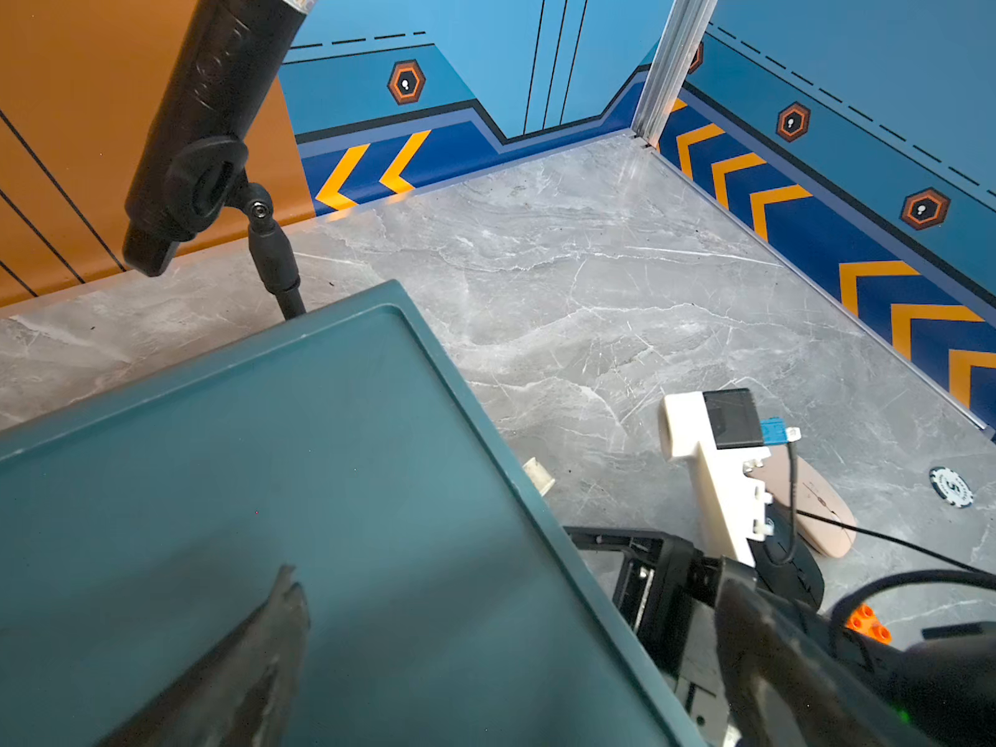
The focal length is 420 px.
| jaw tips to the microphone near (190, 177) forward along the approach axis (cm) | 16 |
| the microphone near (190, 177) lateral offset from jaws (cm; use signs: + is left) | 16 |
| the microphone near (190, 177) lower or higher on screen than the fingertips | higher |
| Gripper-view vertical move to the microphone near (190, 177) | up |
